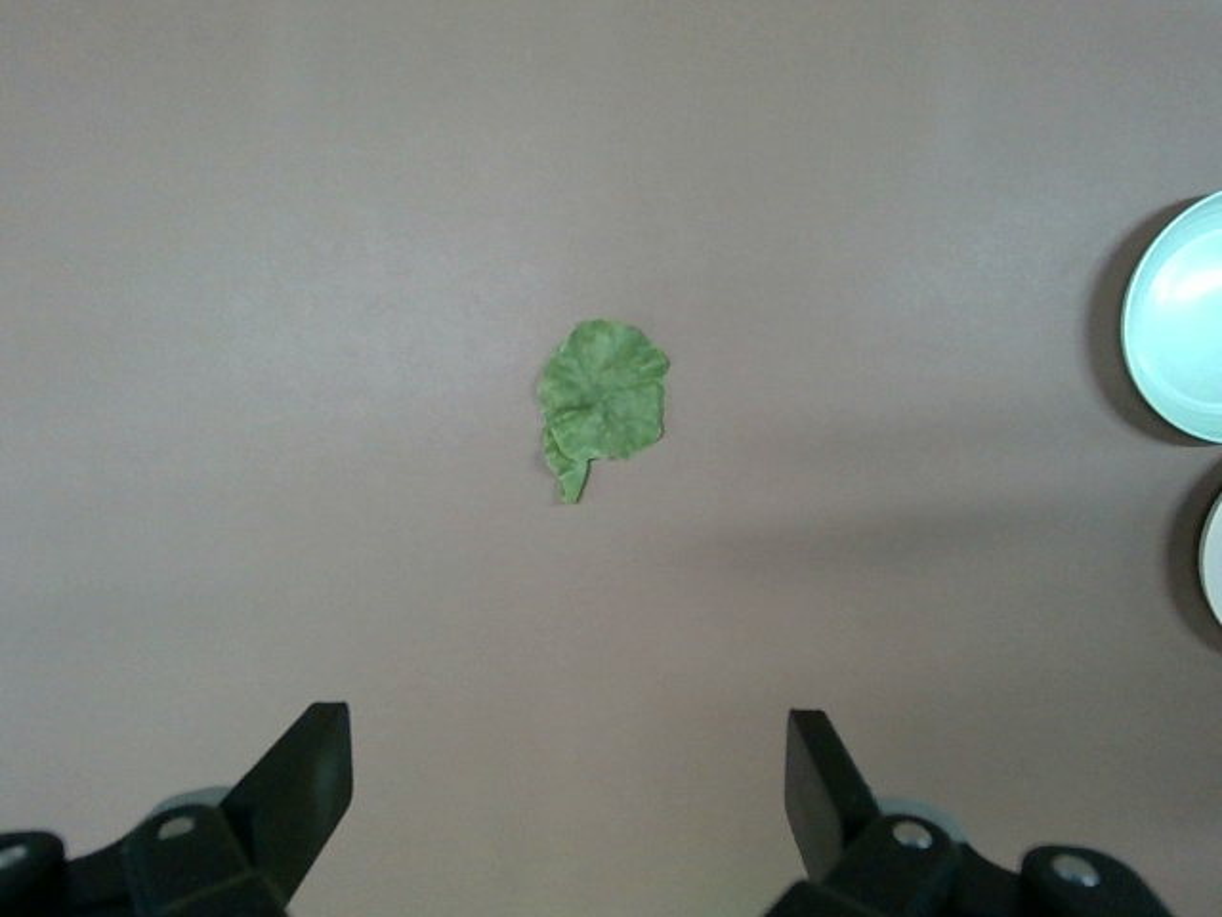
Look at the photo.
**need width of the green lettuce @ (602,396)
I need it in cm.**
The green lettuce @ (602,396): about 11.9 centimeters.

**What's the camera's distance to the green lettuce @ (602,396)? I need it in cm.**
The depth is 60.1 centimeters.

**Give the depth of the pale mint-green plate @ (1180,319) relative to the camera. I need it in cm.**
Close to 58.2 centimeters.

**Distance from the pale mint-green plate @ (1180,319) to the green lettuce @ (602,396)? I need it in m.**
0.463 meters or so.

